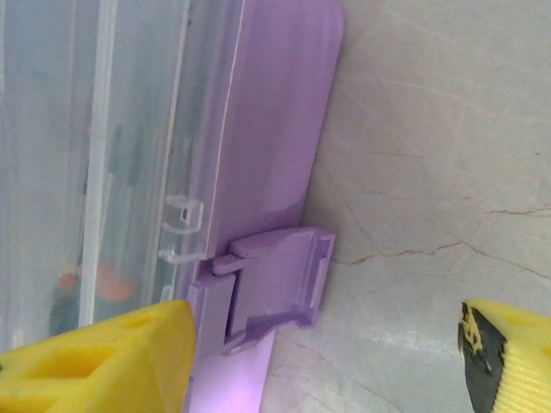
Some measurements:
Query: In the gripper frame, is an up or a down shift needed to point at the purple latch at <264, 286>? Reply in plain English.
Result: Move the gripper down.
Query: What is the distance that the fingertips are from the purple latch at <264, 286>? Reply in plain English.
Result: About 7.0 centimeters.
